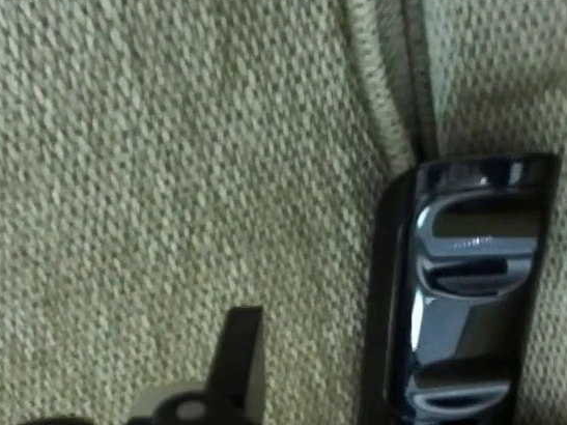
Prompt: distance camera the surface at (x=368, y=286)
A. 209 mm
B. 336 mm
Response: A

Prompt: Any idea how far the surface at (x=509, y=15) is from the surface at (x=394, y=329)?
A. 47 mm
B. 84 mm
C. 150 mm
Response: B

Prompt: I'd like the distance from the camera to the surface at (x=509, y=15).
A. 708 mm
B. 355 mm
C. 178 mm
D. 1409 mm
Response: C

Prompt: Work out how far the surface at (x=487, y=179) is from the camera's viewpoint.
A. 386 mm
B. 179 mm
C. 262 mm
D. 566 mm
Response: B

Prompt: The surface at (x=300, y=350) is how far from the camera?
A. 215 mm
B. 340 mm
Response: A

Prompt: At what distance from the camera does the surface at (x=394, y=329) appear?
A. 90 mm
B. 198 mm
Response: B

